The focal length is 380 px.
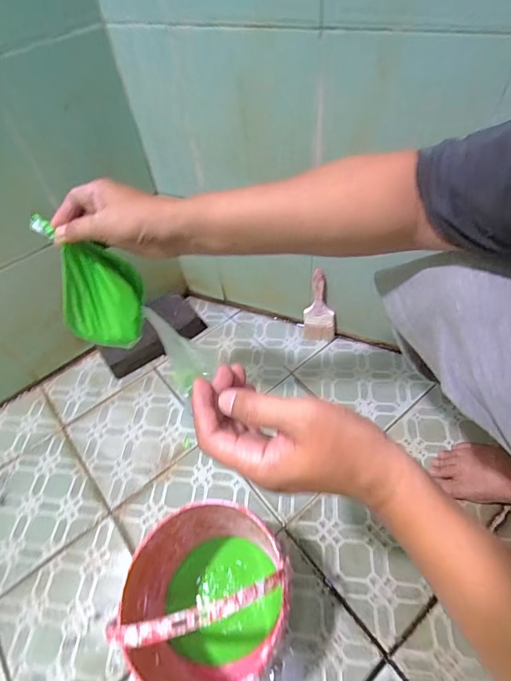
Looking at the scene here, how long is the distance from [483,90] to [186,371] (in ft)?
1.617

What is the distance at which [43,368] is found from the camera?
78.5cm

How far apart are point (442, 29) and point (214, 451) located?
468 mm

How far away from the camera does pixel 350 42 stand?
429mm

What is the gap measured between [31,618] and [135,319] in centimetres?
47.4

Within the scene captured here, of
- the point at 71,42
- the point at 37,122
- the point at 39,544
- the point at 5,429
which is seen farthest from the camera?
the point at 5,429

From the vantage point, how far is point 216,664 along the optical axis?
506 millimetres

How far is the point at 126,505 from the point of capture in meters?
0.648

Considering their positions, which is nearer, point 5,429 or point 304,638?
point 304,638

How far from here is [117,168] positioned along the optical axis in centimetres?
65.1

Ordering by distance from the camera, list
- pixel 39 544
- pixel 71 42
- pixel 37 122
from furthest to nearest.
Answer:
1. pixel 39 544
2. pixel 37 122
3. pixel 71 42

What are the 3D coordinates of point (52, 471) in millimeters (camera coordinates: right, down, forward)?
(-366, 236, 692)

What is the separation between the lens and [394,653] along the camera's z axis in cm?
50.6

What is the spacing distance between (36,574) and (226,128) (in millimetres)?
733

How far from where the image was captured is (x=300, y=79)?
0.475 meters

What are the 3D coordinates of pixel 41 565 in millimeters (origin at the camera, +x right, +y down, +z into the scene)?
(-333, 350, 599)

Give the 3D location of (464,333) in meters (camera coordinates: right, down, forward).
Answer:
(0.196, -0.006, 0.360)

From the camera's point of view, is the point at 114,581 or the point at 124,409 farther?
the point at 124,409

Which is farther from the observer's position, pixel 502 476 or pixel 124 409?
pixel 124 409

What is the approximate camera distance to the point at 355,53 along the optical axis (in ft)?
1.420

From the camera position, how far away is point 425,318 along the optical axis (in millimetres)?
401

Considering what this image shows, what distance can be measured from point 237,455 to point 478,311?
258 mm

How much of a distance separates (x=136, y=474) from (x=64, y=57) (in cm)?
63.8
